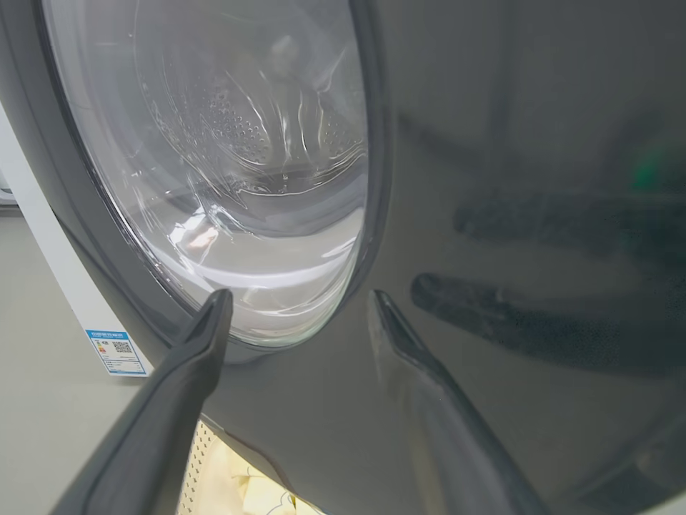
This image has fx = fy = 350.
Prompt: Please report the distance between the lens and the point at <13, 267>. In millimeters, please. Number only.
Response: 797

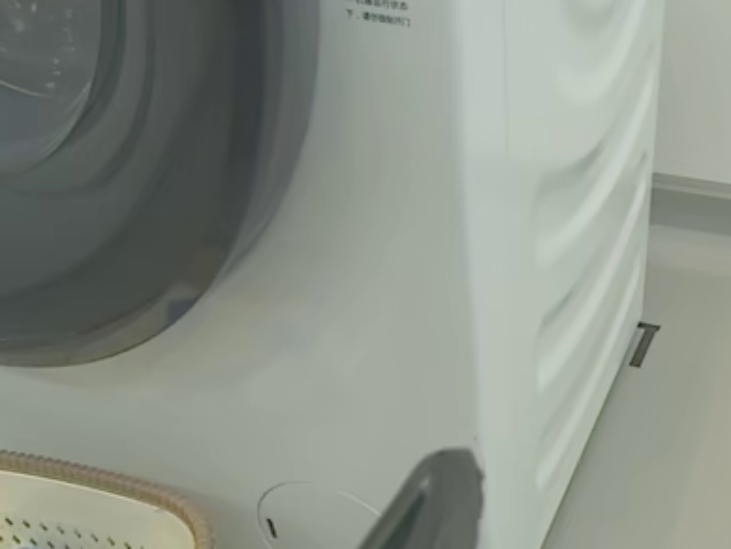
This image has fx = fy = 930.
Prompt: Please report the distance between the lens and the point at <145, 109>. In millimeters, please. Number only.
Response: 468

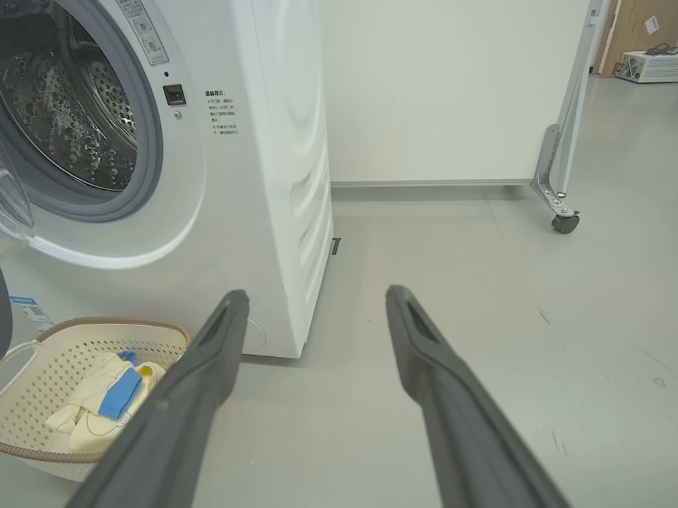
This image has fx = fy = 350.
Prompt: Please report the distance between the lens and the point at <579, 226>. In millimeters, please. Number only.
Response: 972

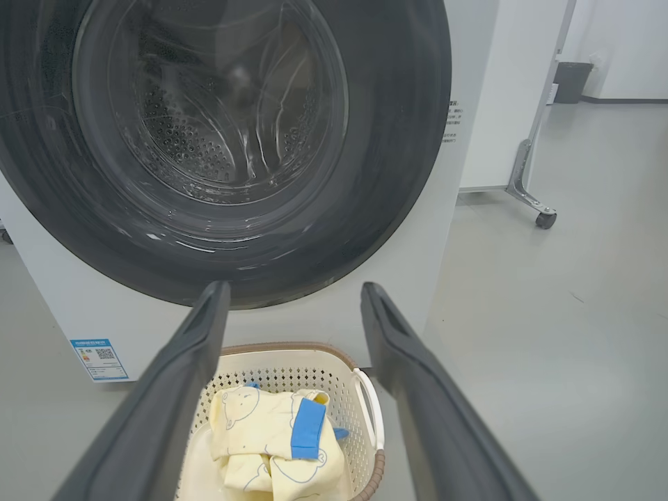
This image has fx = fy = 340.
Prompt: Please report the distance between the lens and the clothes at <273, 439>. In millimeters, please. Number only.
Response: 412

